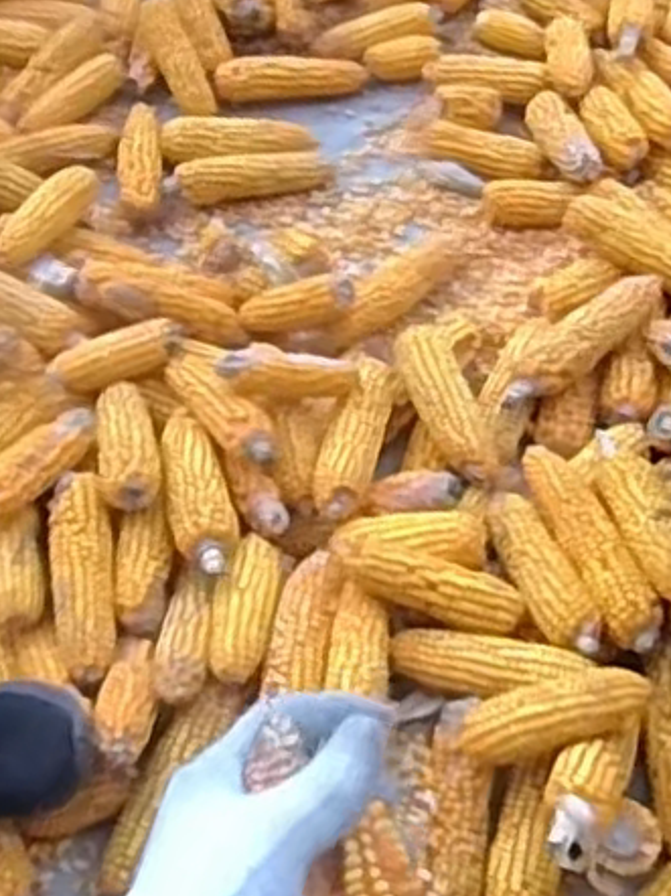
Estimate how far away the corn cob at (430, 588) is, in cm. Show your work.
Edges: (339, 556), (526, 615)
Physical span ≈ 15.0 cm
Span in pixels = √((526 - 339)² + (615 - 556)²) = 196 px
Focal length ≈ 1180 px
Distance from the camera = focal length · physical span / span in pixels = 1180 · 15.0 / 196 = 90.3 cm
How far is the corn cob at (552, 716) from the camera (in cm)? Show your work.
Edges: (454, 747), (651, 684)
Physical span ≈ 14.7 cm
Span in pixels = √((651 - 454)² + (747 - 684)²) = 207 px
Distance from the camera = focal length · physical span / span in pixels = 1180 · 14.7 / 207 = 83.8 cm
